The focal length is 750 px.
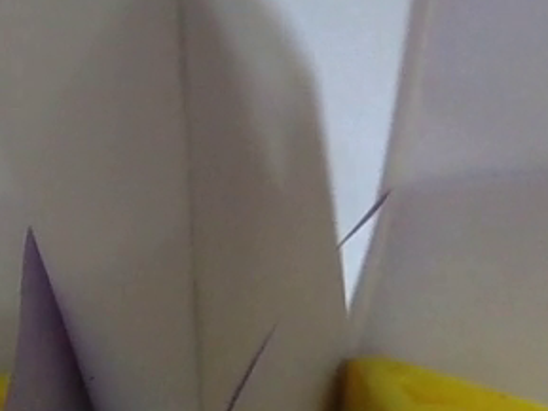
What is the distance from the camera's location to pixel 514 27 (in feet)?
0.352

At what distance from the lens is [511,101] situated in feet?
0.367

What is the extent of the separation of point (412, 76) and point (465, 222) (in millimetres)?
24

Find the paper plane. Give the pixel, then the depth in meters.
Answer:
(215,44), 0.085 meters

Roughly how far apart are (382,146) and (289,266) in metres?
0.022

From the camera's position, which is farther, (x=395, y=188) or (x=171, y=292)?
(x=395, y=188)

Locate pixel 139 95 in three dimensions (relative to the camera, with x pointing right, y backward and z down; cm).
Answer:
(-1.6, -8.5, -1.3)

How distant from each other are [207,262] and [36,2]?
37mm

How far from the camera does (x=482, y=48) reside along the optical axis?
0.353 feet

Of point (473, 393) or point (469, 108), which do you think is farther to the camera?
point (469, 108)

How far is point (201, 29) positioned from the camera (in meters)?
0.084

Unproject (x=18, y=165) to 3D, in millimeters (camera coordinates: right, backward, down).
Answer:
(-32, -90, -5)

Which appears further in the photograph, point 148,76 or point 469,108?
point 469,108

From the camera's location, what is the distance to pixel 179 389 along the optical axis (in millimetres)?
93

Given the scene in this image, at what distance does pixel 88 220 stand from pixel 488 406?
0.159 ft

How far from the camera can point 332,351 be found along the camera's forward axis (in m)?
0.105

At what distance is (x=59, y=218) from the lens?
90 mm

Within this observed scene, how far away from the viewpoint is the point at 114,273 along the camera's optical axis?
91mm
